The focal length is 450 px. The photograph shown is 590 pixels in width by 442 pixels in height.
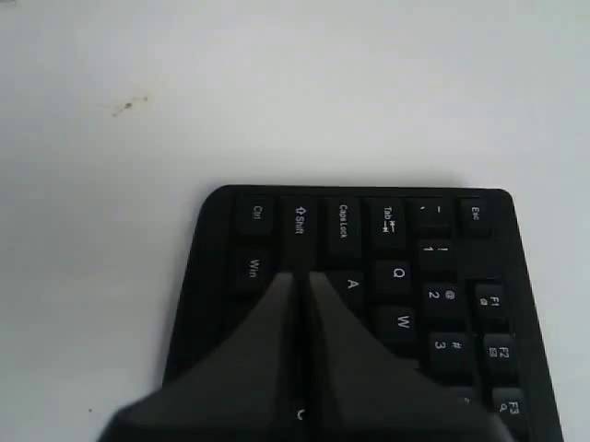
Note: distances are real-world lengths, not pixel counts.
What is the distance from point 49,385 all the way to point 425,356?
0.478 feet

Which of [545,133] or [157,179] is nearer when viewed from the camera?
[157,179]

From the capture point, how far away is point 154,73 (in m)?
0.248

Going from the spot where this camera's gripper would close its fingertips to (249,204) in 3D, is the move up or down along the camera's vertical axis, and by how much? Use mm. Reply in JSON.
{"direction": "up", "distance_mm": 32}

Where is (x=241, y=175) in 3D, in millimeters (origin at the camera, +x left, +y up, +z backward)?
(27, 13, -224)

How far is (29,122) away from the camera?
0.758ft

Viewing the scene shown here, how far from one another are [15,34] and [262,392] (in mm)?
273

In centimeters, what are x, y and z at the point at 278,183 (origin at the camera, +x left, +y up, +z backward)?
(0.8, 0.9, -22.2)

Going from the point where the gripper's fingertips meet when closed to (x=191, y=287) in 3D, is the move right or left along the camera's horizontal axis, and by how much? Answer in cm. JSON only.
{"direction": "left", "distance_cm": 4.4}

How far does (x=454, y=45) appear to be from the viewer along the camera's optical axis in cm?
26.6

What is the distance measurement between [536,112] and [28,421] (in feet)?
0.906

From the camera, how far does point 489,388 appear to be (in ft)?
0.550

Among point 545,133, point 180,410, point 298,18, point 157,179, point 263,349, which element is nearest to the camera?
point 180,410

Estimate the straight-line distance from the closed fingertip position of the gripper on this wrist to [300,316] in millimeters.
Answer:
20

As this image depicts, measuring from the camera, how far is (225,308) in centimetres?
18.0

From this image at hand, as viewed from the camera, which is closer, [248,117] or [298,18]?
[248,117]

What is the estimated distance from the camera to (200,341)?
17.6 centimetres

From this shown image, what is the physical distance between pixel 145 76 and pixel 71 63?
1.61 inches

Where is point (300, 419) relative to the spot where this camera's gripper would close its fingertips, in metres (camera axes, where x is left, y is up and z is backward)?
(-0.001, -0.043, -0.041)

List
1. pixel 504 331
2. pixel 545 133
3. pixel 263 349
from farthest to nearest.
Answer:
pixel 545 133, pixel 504 331, pixel 263 349

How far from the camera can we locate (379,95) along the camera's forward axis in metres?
0.248

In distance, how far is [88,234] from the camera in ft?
0.680

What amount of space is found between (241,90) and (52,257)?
12.3 centimetres

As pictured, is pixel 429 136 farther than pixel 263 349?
Yes

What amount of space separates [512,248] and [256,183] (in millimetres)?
118

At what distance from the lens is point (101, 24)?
0.262 metres

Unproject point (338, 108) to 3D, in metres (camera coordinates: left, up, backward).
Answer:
(-0.023, 0.050, -0.244)
